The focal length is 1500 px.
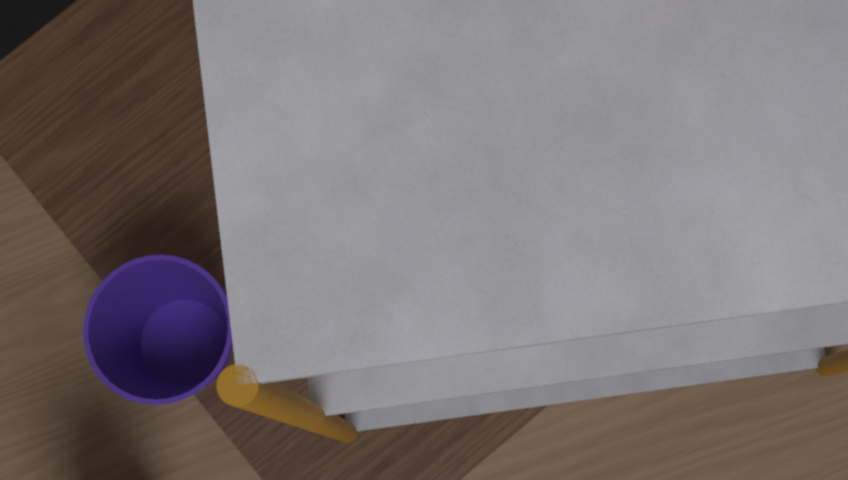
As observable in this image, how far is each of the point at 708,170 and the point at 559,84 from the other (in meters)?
0.052

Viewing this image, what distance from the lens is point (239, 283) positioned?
0.452 m

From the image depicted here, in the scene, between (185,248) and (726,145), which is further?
(185,248)

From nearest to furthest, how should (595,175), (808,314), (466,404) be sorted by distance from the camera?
1. (595,175)
2. (808,314)
3. (466,404)

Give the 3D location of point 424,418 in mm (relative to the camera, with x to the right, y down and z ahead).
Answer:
(0, 112, 942)

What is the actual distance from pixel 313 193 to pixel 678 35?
122mm

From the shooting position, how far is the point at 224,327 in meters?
0.955

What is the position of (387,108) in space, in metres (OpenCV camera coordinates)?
(-0.011, -0.040, 0.459)

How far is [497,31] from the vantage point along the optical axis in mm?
463

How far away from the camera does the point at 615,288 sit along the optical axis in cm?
45.0

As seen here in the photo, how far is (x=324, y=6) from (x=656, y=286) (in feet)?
0.437

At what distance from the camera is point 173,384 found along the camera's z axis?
950 mm

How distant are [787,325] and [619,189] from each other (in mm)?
272

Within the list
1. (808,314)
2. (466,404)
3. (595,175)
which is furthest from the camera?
(466,404)

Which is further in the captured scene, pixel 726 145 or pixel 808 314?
pixel 808 314

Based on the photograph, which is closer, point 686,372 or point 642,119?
point 642,119

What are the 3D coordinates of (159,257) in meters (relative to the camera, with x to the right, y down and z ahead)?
(-0.154, 0.010, 0.874)

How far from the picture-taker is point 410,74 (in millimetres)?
461

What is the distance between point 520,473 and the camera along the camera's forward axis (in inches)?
37.19

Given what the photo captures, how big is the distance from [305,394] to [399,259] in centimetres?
51.3

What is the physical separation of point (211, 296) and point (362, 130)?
47.4 centimetres

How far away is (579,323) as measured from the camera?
448mm

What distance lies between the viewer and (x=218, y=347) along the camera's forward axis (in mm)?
953
